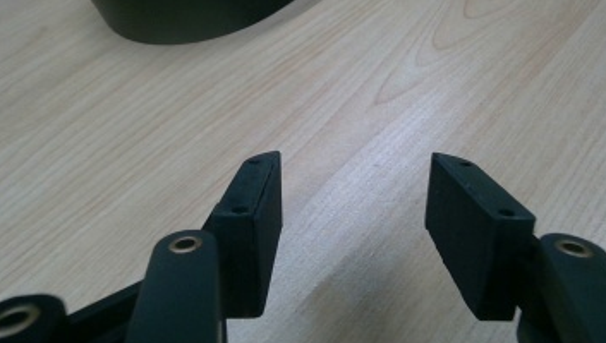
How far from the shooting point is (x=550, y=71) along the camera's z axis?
0.521ft

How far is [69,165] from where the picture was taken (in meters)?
0.176

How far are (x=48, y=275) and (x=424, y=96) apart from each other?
0.168 m

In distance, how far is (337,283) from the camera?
4.89 inches

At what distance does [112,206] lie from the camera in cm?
15.8

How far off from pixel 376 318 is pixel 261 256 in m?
0.057

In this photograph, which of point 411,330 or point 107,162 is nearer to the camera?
point 411,330

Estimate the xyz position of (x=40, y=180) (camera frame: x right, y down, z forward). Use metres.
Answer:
(-0.119, 0.004, 0.174)

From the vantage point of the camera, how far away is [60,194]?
0.548 feet

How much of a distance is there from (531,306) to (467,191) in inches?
0.96

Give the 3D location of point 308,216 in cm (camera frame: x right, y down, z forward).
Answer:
(0.2, 1.7, 14.0)

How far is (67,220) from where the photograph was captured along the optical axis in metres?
0.158

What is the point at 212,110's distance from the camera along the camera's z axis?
0.595 feet

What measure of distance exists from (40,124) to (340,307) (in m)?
0.179

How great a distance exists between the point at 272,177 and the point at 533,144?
0.358 feet

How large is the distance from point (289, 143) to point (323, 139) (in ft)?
0.049

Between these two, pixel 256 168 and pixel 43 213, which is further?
pixel 43 213

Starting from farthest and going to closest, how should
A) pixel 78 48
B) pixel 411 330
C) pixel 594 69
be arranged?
pixel 78 48 > pixel 594 69 > pixel 411 330

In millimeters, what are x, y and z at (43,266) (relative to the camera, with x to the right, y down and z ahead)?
(-99, 36, 148)

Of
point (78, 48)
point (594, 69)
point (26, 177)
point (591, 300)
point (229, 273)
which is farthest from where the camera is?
point (78, 48)

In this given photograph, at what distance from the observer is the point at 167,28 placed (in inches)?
8.20

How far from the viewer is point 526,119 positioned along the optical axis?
14.7 centimetres

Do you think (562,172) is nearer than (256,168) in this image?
No
